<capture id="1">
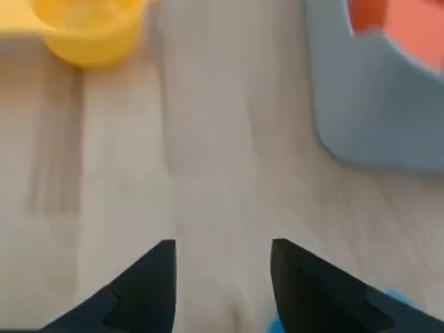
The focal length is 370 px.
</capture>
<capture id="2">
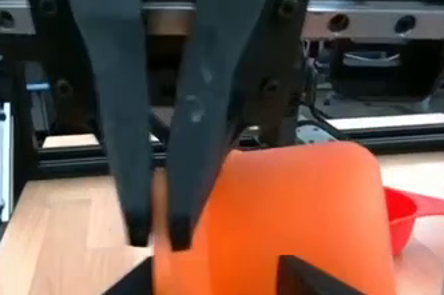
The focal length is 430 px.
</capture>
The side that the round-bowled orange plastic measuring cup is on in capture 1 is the left.
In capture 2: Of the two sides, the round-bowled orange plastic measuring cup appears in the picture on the right.
